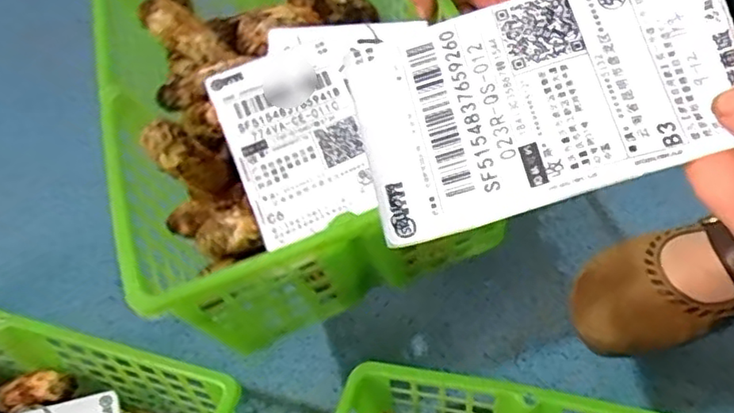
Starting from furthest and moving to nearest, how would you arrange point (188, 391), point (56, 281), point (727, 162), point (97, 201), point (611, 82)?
1. point (97, 201)
2. point (56, 281)
3. point (188, 391)
4. point (611, 82)
5. point (727, 162)

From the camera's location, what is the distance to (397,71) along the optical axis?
22.3 centimetres

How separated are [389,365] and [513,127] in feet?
0.72

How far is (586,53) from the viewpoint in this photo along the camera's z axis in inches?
8.05

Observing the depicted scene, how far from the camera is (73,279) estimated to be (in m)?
0.61

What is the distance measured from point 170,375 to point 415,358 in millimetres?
182

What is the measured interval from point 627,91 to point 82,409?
395 mm

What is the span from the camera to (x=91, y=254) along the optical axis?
24.72 inches

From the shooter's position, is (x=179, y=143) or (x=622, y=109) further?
(x=179, y=143)

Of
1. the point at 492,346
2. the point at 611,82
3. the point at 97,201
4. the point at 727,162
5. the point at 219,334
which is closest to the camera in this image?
the point at 727,162

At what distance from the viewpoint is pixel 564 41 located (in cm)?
20.8

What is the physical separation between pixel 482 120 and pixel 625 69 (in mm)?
51

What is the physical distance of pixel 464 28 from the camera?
219 mm

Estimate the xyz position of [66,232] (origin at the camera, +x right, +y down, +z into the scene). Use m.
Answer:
(-0.290, 0.025, 0.664)

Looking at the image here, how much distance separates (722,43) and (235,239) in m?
0.27

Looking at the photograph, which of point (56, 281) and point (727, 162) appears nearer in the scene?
point (727, 162)

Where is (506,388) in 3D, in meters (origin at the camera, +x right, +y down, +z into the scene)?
(0.082, 0.106, 0.363)

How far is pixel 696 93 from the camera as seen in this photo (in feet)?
0.64

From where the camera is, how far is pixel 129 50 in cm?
51.4

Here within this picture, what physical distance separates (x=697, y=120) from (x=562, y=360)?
325 millimetres

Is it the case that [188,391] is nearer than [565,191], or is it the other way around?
[565,191]

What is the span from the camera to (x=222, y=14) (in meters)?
0.57

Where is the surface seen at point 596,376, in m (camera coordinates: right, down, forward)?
(0.176, 0.130, 0.466)
